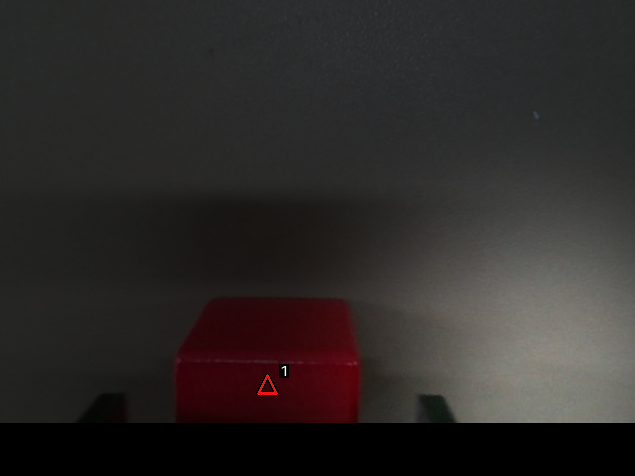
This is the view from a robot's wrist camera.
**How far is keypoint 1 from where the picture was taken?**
139 millimetres

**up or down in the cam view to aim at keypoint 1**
up

